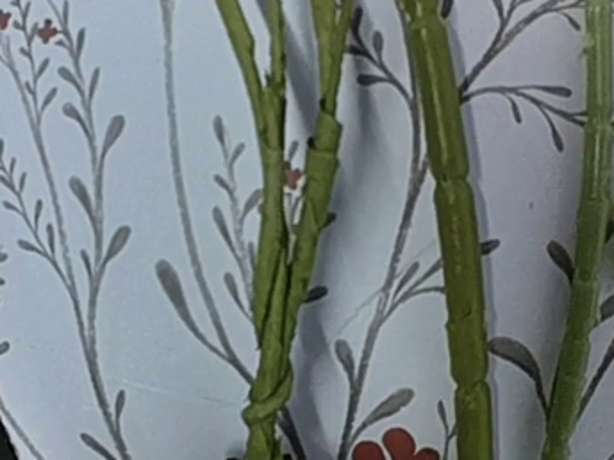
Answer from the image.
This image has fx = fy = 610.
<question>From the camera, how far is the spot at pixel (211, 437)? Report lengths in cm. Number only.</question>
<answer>9.9</answer>
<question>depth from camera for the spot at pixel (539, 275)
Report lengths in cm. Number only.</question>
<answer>9.6</answer>
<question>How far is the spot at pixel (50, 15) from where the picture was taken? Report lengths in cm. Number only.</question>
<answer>9.7</answer>
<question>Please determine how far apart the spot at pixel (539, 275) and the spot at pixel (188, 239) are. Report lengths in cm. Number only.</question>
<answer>5.8</answer>
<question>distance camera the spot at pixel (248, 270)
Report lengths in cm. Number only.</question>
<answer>9.8</answer>
